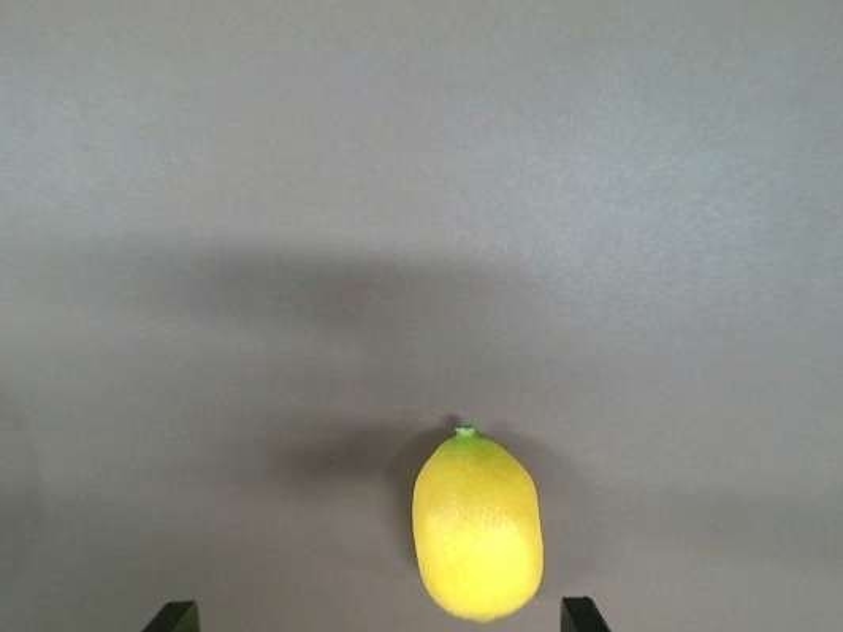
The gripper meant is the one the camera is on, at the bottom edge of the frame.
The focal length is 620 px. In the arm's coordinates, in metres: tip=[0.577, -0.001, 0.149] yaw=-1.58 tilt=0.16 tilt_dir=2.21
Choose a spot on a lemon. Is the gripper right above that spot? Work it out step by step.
Lemon: at (476, 521)
Where the gripper would land: (427, 464)
Offset right in the picture ~ 0.022 m
Offset up in the picture ~ -0.017 m
Picture right, in the arm's axes = (cos(yaw), sin(yaw)) = (cos(-1.58), sin(-1.58)) = (-0.009, -1.000)
Picture up, in the arm's axes = (-sin(yaw), cos(yaw)) = (1.000, -0.009)
Move = offset right * picture right + offset up * picture up = 0.022 * (-0.009, -1.000) + (-0.017) * (1.000, -0.009) = (-0.017, -0.022) m
New position = tip + move = (0.577, -0.001) + (-0.017, -0.022) = (0.560, -0.023) m
Distance to move = sqrt((-0.017)**2 + (-0.022)**2) = 0.028 m
Lined up (within 0.02 m)? 0.028 >= 0.02, so no
